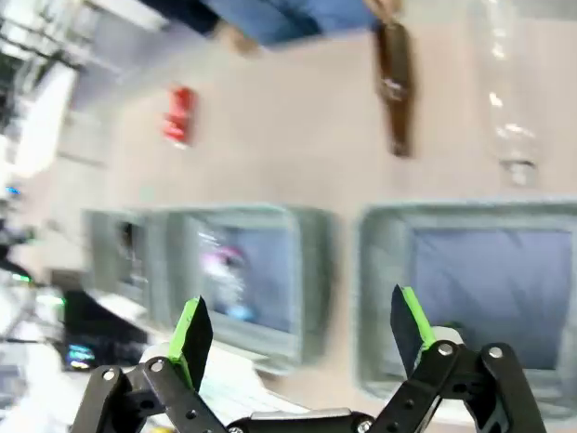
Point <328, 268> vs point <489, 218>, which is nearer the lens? Point <489, 218>
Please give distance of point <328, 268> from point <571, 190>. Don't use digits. Thirty-four centimetres
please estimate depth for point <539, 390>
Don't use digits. Twenty-seven centimetres
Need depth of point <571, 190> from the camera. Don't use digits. Thirty centimetres
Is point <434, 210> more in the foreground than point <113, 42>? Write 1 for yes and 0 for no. 1
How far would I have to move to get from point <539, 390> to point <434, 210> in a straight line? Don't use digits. Twenty-five centimetres
